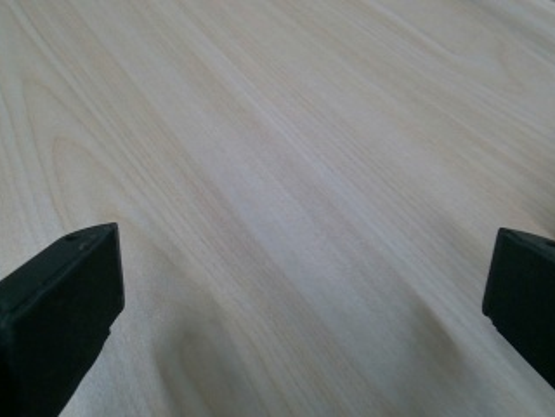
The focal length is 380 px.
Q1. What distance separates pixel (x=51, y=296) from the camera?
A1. Its depth is about 5.9 centimetres.

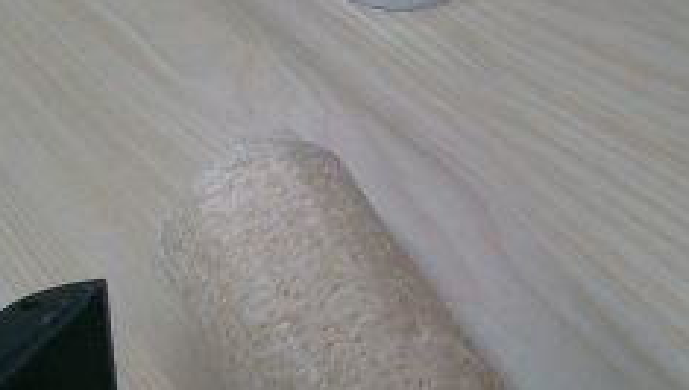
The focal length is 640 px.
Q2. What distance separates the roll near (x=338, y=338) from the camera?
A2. Its depth is about 11.5 centimetres.

